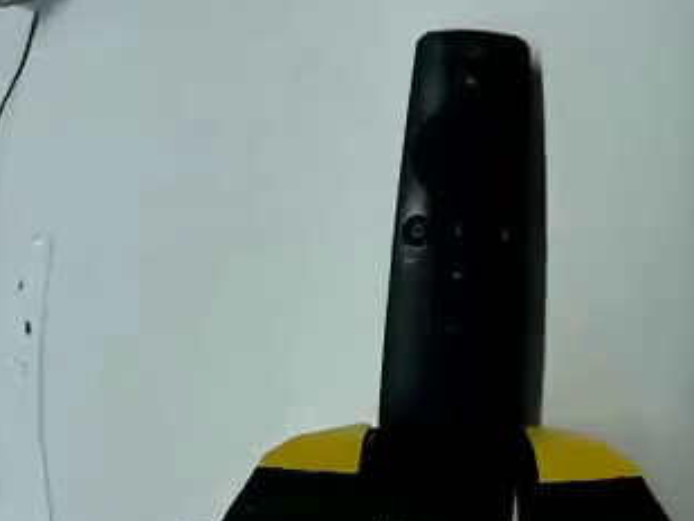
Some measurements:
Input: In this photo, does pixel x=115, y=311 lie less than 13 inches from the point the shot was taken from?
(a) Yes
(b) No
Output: a
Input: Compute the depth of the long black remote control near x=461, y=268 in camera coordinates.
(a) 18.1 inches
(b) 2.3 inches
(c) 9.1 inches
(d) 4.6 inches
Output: d
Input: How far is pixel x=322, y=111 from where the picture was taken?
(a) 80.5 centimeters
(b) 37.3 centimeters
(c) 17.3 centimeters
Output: c
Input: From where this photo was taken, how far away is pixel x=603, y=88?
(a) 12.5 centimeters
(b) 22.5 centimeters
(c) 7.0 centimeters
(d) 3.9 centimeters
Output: a
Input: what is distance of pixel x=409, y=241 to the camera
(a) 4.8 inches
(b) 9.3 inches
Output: a
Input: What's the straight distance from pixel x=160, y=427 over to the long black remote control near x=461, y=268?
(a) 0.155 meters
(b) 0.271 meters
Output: a
